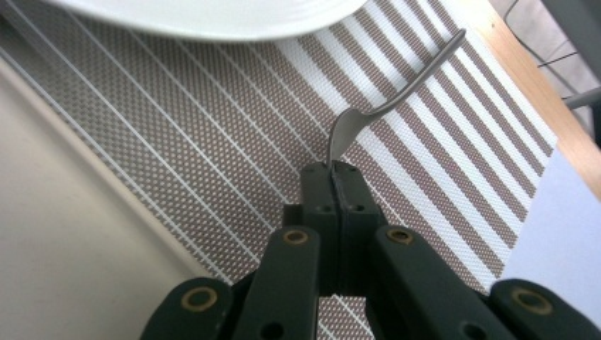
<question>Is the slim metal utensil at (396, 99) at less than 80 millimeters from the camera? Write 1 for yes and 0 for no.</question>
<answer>0</answer>
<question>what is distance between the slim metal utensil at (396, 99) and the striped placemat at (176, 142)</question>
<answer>About 113 millimeters.</answer>
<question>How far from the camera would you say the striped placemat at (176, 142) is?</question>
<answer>About 115 millimeters.</answer>
